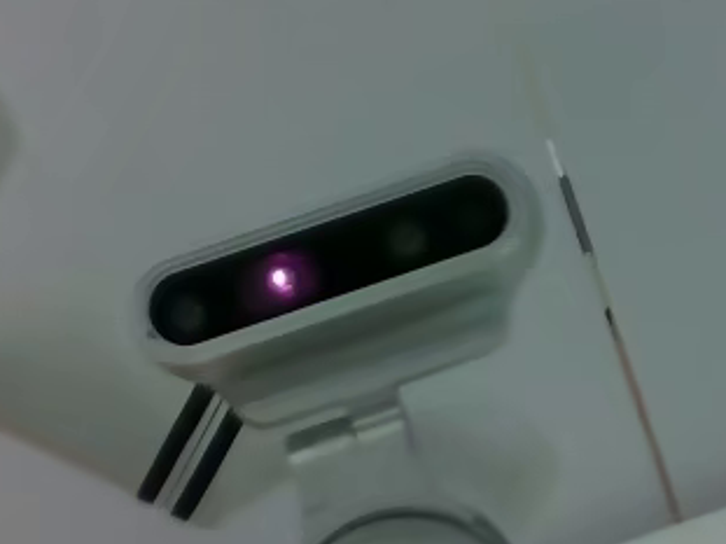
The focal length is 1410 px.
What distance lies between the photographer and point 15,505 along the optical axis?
78.2 cm

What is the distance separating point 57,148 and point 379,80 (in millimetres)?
164

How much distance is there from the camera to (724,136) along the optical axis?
719 mm

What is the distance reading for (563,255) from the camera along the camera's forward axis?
0.738 meters

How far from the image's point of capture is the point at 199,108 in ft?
2.360

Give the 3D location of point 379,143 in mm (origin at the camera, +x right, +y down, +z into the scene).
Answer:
(8, -65, 723)

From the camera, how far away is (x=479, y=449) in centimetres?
77.0

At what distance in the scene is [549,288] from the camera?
2.439 feet

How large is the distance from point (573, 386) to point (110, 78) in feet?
0.942

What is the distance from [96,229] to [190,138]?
0.068 metres

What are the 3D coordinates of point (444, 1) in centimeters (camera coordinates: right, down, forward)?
(4.0, -13.4, 70.1)

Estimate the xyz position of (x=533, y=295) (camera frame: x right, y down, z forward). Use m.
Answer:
(0.090, 0.012, 0.744)

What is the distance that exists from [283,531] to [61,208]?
0.689 feet

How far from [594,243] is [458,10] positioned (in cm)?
14.0

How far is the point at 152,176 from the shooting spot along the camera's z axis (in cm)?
73.0

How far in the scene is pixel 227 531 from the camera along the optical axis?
78.4cm

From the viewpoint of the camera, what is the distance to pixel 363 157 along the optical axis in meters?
0.725

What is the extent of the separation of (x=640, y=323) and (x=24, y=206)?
32.3 cm
